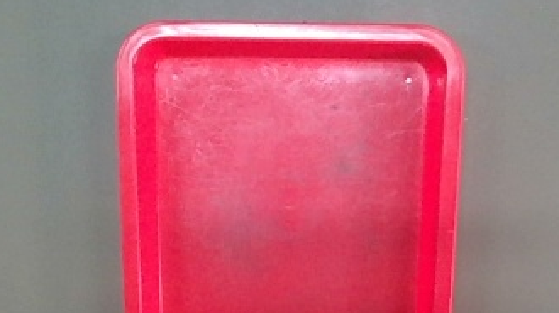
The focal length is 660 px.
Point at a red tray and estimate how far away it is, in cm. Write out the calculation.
Position in the image: (292, 151)
Edges: (124, 224), (454, 231)
Size in the image = sqrt((454 - 124)^2 + (231 - 224)^2) = 330 px
Real size: about 26.3 cm
Depth = focal length * real size / size in the image = 660 * 26.3 / 330 = 52.6 cm
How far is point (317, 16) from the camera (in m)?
0.517
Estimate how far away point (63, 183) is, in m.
0.547
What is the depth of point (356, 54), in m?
0.518
